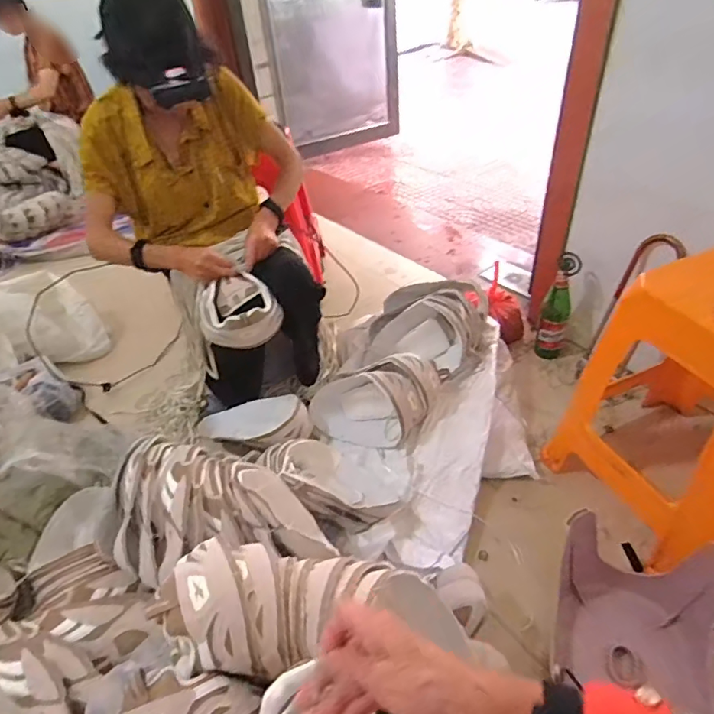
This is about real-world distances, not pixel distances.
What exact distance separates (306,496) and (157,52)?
2.735 ft

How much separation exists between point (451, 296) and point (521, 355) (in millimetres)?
330

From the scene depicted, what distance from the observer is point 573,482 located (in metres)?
1.039

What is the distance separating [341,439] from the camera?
3.855 feet

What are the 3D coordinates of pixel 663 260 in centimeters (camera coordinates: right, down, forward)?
(67.4, -21.2, 107.4)

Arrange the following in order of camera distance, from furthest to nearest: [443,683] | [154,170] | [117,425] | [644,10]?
[117,425] → [154,170] → [644,10] → [443,683]

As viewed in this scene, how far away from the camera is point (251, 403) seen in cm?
121.0

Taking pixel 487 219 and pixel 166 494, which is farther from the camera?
pixel 487 219

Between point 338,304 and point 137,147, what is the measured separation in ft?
2.539

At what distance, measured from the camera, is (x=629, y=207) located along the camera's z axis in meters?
1.178

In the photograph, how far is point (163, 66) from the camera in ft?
2.828

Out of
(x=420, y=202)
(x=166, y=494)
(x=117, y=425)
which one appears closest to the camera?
(x=166, y=494)

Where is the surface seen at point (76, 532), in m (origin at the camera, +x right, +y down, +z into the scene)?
(-0.526, 0.330, 0.920)

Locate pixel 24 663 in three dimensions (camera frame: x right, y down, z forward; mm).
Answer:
(-454, 417, 667)

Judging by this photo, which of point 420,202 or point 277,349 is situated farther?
point 420,202

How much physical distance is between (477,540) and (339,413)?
0.410m

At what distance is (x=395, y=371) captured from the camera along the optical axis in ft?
3.411

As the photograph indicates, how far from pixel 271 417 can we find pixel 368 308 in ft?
2.015

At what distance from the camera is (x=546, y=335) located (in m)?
1.324

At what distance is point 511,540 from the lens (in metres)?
1.010

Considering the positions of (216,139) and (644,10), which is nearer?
(644,10)

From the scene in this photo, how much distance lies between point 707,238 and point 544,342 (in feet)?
1.480

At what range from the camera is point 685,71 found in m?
1.005
